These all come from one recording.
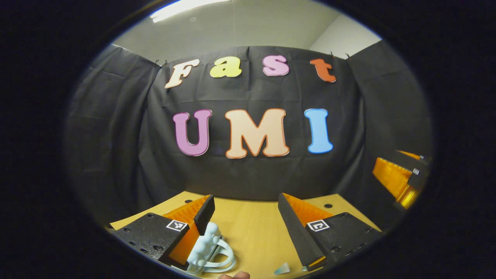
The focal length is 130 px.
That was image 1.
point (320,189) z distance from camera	0.603 meters.
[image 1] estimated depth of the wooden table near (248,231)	0.376 meters.
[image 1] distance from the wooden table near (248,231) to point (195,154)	0.546 meters.
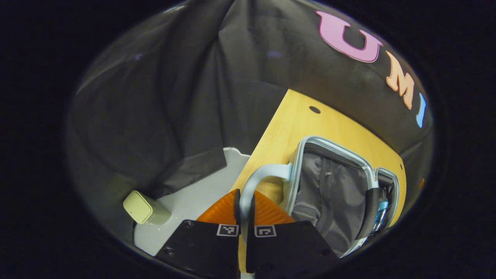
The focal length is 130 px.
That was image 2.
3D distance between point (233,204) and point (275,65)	0.606 meters.
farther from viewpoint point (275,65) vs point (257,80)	Point (257,80).
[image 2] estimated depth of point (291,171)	0.160 meters.
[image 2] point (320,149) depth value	0.199 meters.
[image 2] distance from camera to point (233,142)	0.917 meters.
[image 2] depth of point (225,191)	0.779 meters.
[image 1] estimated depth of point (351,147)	0.549 meters.
